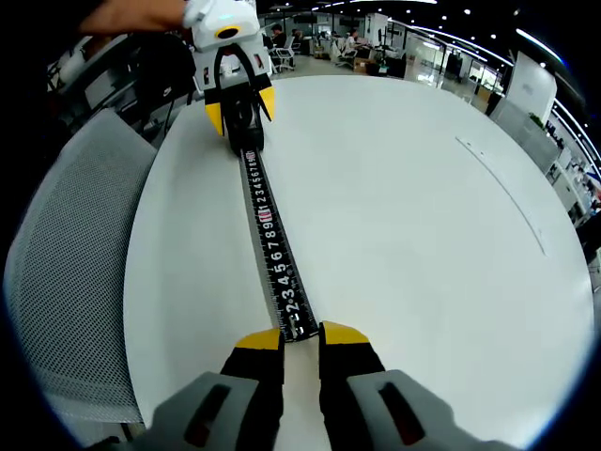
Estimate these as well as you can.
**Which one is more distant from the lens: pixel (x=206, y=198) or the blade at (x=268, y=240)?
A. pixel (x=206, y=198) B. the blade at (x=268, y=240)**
A

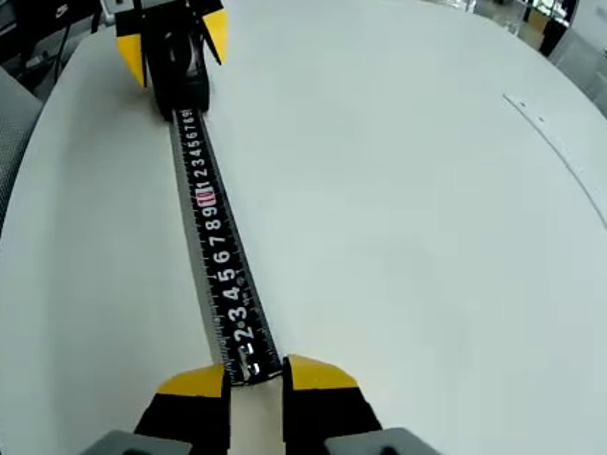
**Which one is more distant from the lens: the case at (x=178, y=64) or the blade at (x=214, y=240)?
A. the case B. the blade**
A

